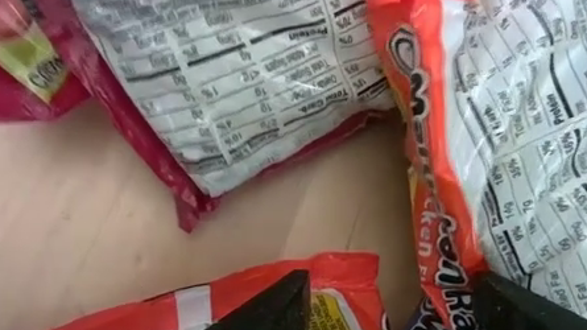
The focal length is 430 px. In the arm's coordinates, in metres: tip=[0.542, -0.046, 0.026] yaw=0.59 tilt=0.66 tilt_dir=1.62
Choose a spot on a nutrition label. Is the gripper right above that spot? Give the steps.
Nutrition label: at (236, 48)
Where the gripper would land: (373, 287)
Error right in the picture ≈ -0.041 m
Error up in the picture ≈ 0.053 m
Picture right, in the arm's axes = (cos(yaw), sin(yaw)) = (cos(0.59), sin(0.59)) = (0.831, 0.556)
Picture up, in the arm's axes = (-sin(yaw), cos(yaw)) = (-0.556, 0.831)
Move = error right × picture right + error up × picture up = -0.041 × (0.831, 0.556) + 0.053 × (-0.556, 0.831) = (-0.064, 0.021) m
Target = tip + move = (0.542, -0.046) + (-0.064, 0.021) = (0.478, -0.025) m
Length of the move = √((-0.064)² + 0.021²) = 0.067 m
Lined up (within 0.02 m)? 0.067 ≥ 0.02, so no
